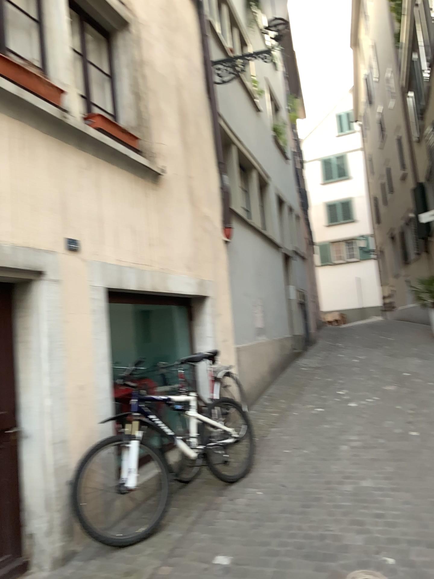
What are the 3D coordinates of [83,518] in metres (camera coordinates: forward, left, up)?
(2.98, 0.83, -1.43)

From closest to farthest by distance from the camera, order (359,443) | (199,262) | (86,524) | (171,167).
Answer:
1. (86,524)
2. (359,443)
3. (171,167)
4. (199,262)

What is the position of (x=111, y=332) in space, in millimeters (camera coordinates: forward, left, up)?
(4699, 1050, -437)

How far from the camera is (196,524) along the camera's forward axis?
3.07 m

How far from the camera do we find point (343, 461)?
3904 millimetres

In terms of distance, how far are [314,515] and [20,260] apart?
7.89ft

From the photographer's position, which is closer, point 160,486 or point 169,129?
point 160,486

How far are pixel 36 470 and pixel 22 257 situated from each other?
4.07 ft

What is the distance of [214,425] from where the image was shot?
3707 mm

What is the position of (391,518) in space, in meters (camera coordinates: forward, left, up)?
(2.92, -1.05, -1.40)

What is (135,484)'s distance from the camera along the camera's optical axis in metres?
3.43

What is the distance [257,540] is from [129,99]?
366 centimetres

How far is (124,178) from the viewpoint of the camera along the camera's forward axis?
387cm

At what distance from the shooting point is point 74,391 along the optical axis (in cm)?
303

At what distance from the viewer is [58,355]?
2.93m

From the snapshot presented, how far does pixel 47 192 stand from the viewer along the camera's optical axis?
3.01 m

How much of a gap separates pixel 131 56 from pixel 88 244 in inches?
84.7

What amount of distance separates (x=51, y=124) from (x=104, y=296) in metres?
1.24

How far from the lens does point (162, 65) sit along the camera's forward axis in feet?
15.8

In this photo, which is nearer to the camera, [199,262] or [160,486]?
[160,486]

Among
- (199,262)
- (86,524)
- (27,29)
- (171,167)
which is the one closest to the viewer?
(86,524)

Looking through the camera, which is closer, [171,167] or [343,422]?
[171,167]

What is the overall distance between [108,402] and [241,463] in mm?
1201
